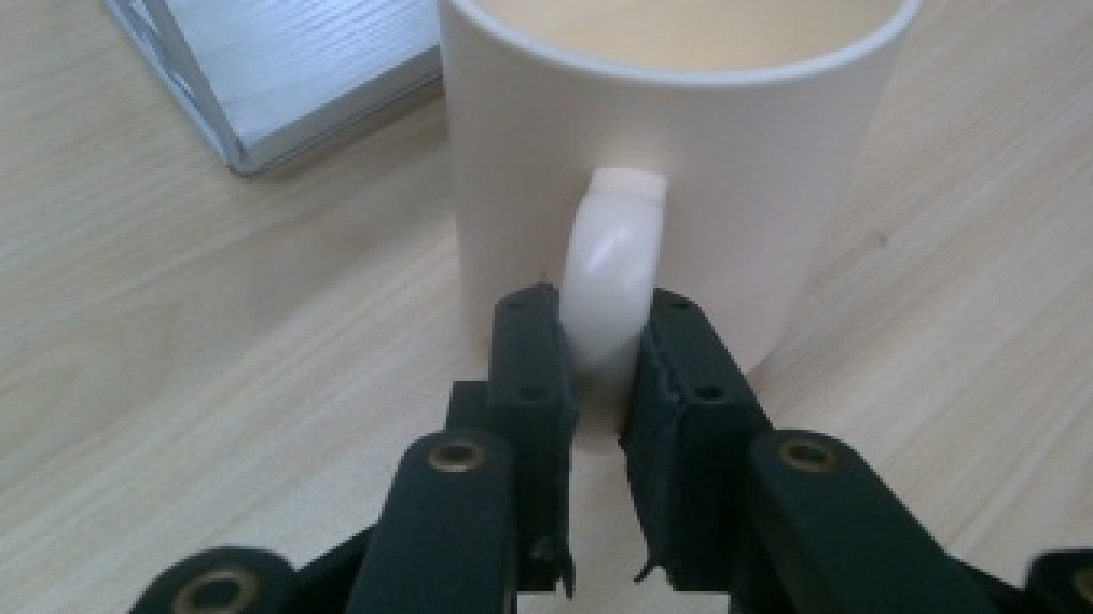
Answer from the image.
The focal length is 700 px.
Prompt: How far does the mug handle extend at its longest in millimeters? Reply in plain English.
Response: The estimate for the length of the mug handle is 34 millimeters.

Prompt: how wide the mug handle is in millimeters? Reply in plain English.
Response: Measured across, the mug handle comes to 11 millimeters.

